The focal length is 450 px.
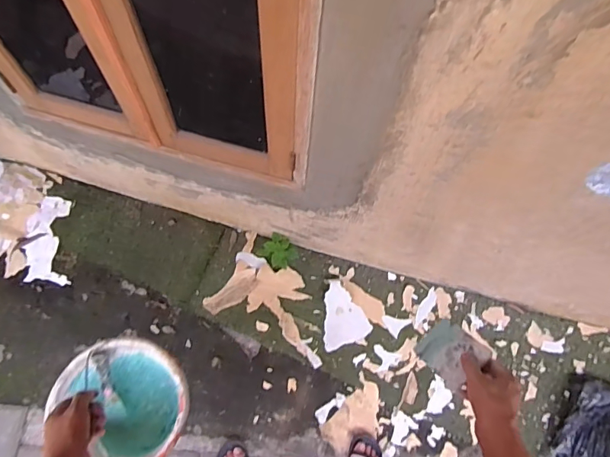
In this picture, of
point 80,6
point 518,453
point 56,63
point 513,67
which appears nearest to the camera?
point 518,453

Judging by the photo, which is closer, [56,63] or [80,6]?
[80,6]

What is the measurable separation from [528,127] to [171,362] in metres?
0.764

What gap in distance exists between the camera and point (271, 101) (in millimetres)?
893

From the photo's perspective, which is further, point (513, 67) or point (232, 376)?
point (232, 376)

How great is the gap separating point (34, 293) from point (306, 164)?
44.62 inches

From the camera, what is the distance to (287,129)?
96.7 cm

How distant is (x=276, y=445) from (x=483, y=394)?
1.000 metres

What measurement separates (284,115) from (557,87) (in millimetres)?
482

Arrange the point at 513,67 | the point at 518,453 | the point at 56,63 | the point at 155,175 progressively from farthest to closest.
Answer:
the point at 56,63 → the point at 155,175 → the point at 513,67 → the point at 518,453

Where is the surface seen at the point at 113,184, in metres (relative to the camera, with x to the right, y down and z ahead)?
(-0.644, -0.144, 1.529)

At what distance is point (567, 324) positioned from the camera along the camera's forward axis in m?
1.516

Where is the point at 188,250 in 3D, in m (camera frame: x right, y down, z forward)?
(-0.403, 0.078, 1.565)

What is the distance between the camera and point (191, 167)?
1.270 meters

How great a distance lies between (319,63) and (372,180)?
1.188 feet

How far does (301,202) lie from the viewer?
1270mm

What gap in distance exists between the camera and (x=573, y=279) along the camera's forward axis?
1.226 m

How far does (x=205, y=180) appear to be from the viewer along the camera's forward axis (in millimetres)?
1314

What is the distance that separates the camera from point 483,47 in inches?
25.53

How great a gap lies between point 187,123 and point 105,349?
0.549m

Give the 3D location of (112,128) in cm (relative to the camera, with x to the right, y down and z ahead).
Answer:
(-51.2, -26.4, 121.3)

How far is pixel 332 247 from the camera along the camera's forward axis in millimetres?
1528

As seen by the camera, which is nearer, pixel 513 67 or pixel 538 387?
pixel 513 67
